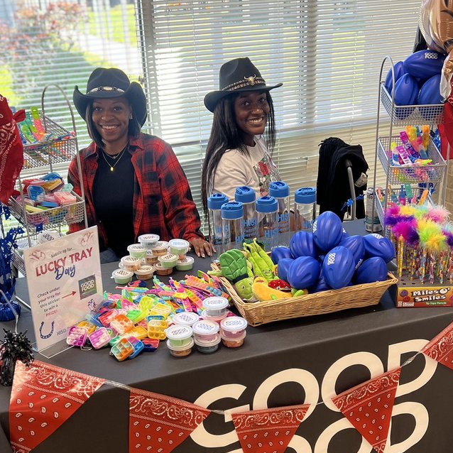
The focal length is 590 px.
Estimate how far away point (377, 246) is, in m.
1.736
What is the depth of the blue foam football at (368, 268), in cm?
168.5
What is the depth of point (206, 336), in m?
1.562
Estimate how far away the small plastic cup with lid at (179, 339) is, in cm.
153.8
